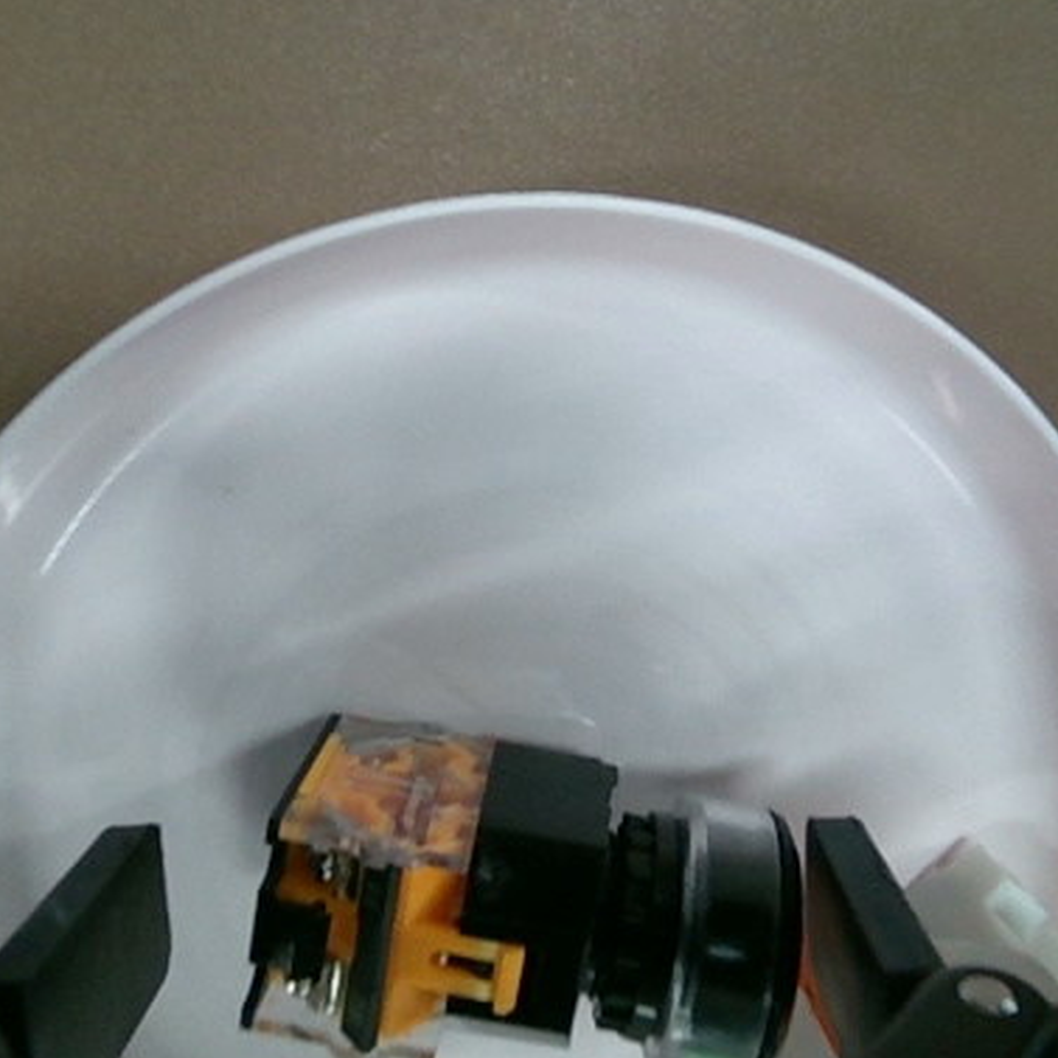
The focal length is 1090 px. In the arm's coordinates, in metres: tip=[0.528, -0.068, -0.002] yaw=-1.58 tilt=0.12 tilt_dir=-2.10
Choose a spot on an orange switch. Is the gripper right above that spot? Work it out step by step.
Orange switch: pixel (495, 905)
Where the gripper would land: (484, 840)
Offset right in the image ~ 0.000 m
Offset up in the image ~ 0.009 m (measured in the arm's xy plane; from this camera angle, the point appears below the landing spot)
Image right, in the arm's axes = (cos(yaw), sin(yaw)) = (cos(-1.58), sin(-1.58)) = (-0.009, -1.000)
Image up, in the arm's axes = (-sin(yaw), cos(yaw)) = (1.000, -0.009)
Move = offset right * image right + offset up * image up = 0.000 * (-0.009, -1.000) + 0.009 * (1.000, -0.009) = (0.009, 0.000) m
New position = tip + move = (0.528, -0.068) + (0.009, 0.000) = (0.537, -0.068) m
Distance to move = sqrt(0.009**2 + 0.000**2) = 0.009 m
Lined up (within 0.02 m)? 0.009 < 0.02, so yes
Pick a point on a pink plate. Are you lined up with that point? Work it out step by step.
Pink plate: pixel (495, 472)
Where the gripper would land: (484, 840)
Offset right in the image ~ 0.002 m
Offset up in the image ~ 0.056 m
Image right, in the arm's axes = (cos(yaw), sin(yaw)) = (cos(-1.58), sin(-1.58)) = (-0.009, -1.000)
Image up, in the arm's axes = (-sin(yaw), cos(yaw)) = (1.000, -0.009)
Move = offset right * image right + offset up * image up = 0.002 * (-0.009, -1.000) + 0.056 * (1.000, -0.009) = (0.056, -0.003) m
New position = tip + move = (0.528, -0.068) + (0.056, -0.003) = (0.584, -0.071) m
Distance to move = sqrt(0.056**2 + (-0.003)**2) = 0.056 m
Lined up (within 0.02 m)? 0.056 >= 0.02, so no
